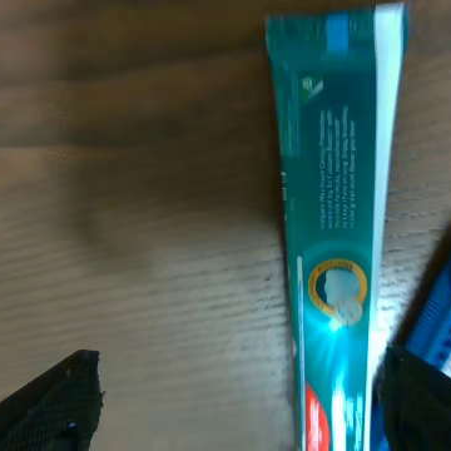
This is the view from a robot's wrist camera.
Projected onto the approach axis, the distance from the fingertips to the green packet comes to 3.4 cm.
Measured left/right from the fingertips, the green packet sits 2.5 cm to the right.
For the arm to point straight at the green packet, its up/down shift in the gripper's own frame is 6.7 cm up.
